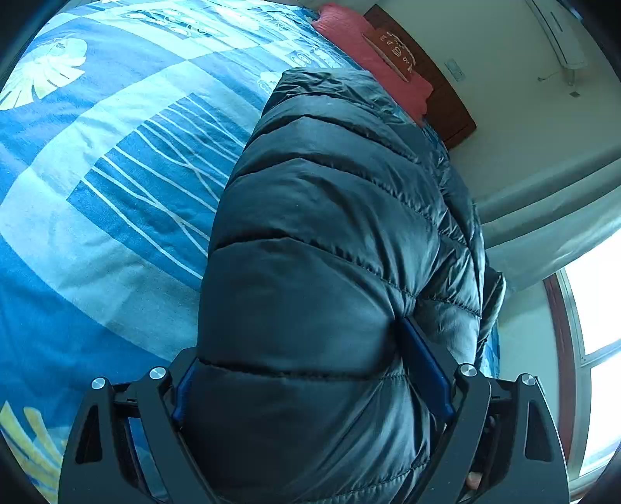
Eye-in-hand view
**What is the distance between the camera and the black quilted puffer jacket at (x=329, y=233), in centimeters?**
Around 9.2 cm.

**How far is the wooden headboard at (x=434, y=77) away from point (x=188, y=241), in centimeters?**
Approximately 175.8 cm.

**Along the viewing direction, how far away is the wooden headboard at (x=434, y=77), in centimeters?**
Estimated at 106.9 cm.

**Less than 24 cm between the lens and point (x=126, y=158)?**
Yes.

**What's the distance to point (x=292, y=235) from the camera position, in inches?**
Somewhere near 3.5 in.

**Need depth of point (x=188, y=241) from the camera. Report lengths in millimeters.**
Close to 121 mm.

